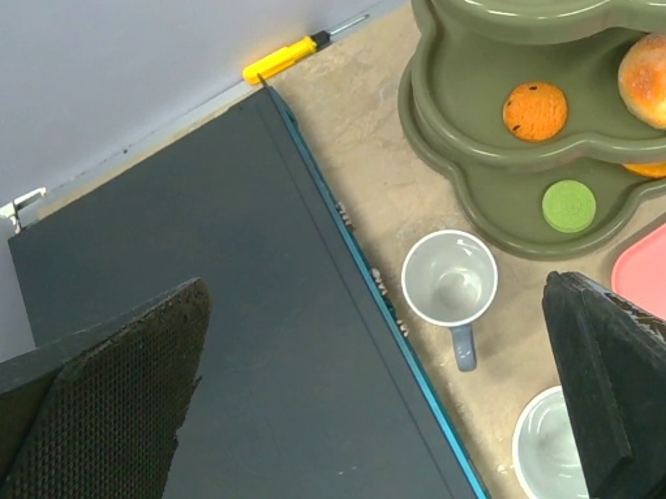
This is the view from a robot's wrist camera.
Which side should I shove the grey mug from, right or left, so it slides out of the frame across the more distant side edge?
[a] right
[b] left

[a] right

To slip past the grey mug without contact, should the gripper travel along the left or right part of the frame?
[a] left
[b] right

[a] left

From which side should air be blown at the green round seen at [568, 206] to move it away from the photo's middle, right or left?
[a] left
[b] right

[a] left

